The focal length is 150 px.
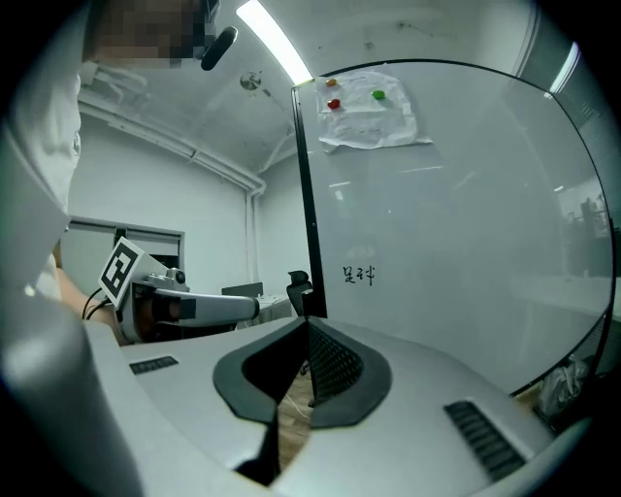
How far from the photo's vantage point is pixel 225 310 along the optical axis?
12.3 cm

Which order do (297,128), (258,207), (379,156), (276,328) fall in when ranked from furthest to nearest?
(258,207)
(297,128)
(379,156)
(276,328)

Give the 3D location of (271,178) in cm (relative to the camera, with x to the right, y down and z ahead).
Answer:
(-82.1, -144.2, 283.5)

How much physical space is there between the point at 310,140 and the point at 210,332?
14.43 inches

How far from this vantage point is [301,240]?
246.2 centimetres

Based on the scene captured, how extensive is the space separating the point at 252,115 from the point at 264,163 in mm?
909

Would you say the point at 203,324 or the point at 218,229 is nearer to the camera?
the point at 203,324

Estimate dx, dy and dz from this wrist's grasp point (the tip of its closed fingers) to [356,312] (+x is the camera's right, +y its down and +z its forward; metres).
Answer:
(0.081, 0.051, 0.112)

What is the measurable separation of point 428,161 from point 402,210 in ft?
0.34

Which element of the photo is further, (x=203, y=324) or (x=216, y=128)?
(x=216, y=128)

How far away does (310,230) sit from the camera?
25.7 cm

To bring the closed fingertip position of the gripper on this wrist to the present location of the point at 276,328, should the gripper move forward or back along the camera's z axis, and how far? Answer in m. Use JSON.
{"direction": "back", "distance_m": 0.019}

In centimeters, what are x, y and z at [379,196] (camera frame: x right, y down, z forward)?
(11.1, -8.2, 21.6)

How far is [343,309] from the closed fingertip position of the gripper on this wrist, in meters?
0.14

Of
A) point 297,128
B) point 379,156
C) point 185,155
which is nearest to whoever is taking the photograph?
point 379,156

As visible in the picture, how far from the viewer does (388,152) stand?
0.21m

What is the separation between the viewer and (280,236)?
2.63 metres

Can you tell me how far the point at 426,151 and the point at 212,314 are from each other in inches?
14.89

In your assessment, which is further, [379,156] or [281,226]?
[281,226]

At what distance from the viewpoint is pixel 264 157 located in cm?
266.3

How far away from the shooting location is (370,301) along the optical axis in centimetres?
21.3

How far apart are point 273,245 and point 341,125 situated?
8.402 ft

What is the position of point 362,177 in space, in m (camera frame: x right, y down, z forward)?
(0.088, -0.120, 0.228)

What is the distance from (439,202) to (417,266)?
0.11 meters

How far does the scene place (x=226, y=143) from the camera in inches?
84.37

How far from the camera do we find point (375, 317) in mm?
207

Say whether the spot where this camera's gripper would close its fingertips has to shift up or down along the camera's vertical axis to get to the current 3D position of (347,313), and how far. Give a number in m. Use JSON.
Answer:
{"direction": "down", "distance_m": 0.054}
